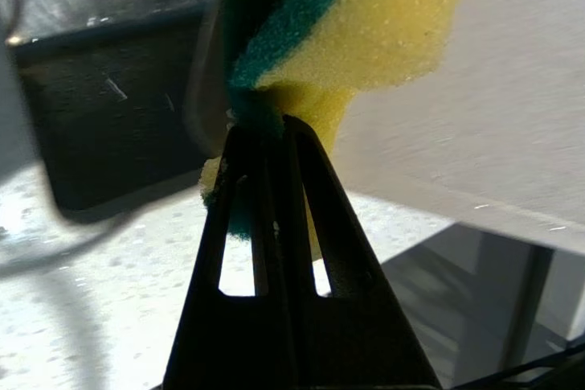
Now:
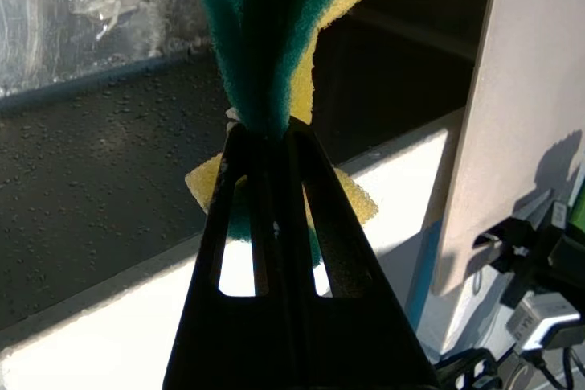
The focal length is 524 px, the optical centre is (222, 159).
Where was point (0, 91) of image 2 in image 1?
[97, 19]
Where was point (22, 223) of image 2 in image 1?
[127, 119]
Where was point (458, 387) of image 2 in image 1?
out of view
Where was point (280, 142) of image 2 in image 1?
on the gripper
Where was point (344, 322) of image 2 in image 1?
on the gripper
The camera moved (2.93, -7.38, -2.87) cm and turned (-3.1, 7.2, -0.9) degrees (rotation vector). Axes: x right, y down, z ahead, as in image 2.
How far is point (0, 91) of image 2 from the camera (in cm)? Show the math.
Same point in image 1: (97, 19)
Lens distortion: small
Corrected for the turn = (97, 19) rotated by (3.1, -7.2, 0.9) degrees = (25, -21)
Disparity in y = -21 − 91 = -112 px
Pixels from centre = -21 − 159 = -180 px
Depth = (focal length × move down − pixels from centre × move ahead) ÷ disparity = (524 × (-7.38) − (-180) × (-2.87)) ÷ (-112) = (-3867.12 − 516.6) ÷ (-112) = -4383.72 ÷ (-112) = 39.1 cm
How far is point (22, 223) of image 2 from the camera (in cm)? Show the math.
Same point in image 1: (127, 119)
Lens distortion: small
Corrected for the turn = (127, 119) rotated by (3.1, -7.2, 0.9) degrees = (57, 86)
Disparity in y = 86 − 223 = -137 px
Pixels from centre = 86 − 159 = -73 px
Depth = (focal length × move down − pixels from centre × move ahead) ÷ disparity = (524 × (-7.38) − (-73) × (-2.87)) ÷ (-137) = (-3867.12 − 209.51) ÷ (-137) = -4076.63 ÷ (-137) = 29.8 cm
